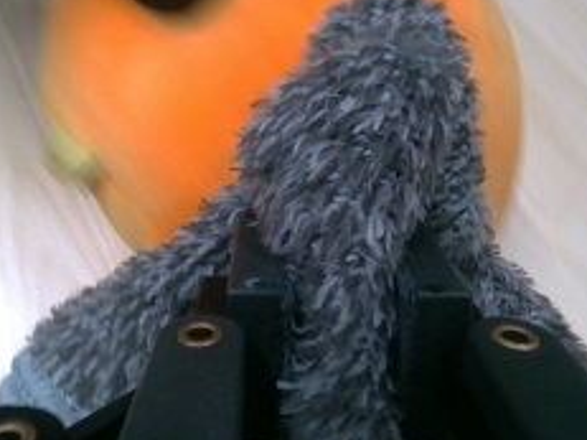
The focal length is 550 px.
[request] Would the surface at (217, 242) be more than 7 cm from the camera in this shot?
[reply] yes
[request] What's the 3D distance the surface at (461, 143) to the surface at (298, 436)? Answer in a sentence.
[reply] The surface at (298, 436) lies at a distance from the surface at (461, 143) of about 5.1 cm.
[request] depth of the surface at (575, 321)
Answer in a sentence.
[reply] The surface at (575, 321) sits 18.2 cm from the camera.
